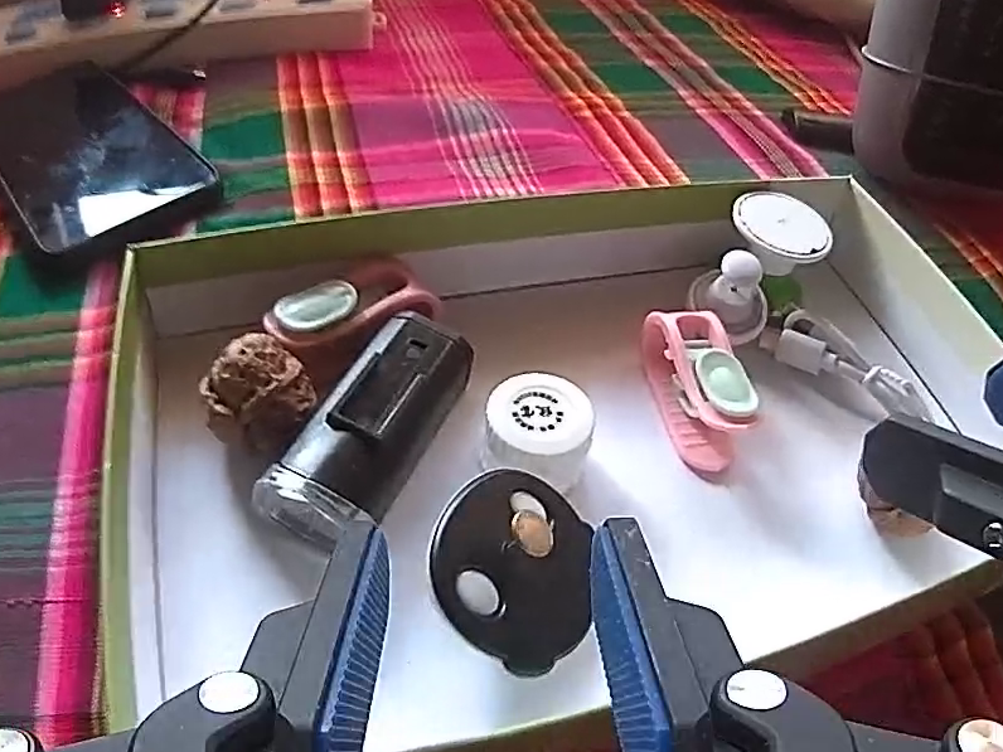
the white cap at pixel (539, 415) is the destination; in depth from the camera, the power strip goes closer
the on-screen vertical direction for getting the power strip to the pink clip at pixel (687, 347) is down
The photo shows the pink clip, relative to the black oval gadget, on the right.
versus the power strip, the black oval gadget in camera depth: closer
Relative to the white cap at pixel (539, 415), the power strip is on the left in the image.
the on-screen vertical direction for getting the power strip to the white cap at pixel (539, 415) is down
toward the pink clip, the camera-relative depth direction for the power strip: closer
